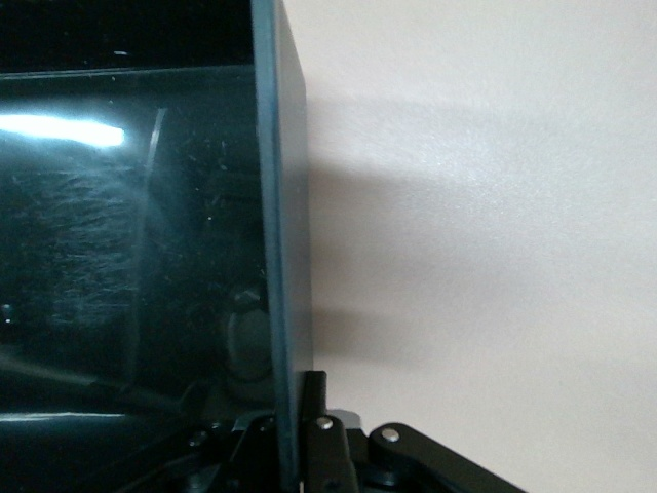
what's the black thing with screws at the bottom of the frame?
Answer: gripper fingers or linkage
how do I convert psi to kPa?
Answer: Multiply the psi value by about 6.895 to get kPa.
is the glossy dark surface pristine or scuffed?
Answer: scuffed, with visible scratches
How long would a straight line from the point at column 123, row 205 to the spot at pixel column 572, row 352 be? Give it in cm. Just the number.
Answer: 26.4
What's the depth to the point at column 123, row 205? Give it in cm. Just the number.
Answer: 22.6
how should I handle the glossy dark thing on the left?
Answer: gently, its shiny face could scratch
Give me the range from the camera to the spot at pixel column 572, row 352. Give it in cm. Just the number.
Answer: 21.6
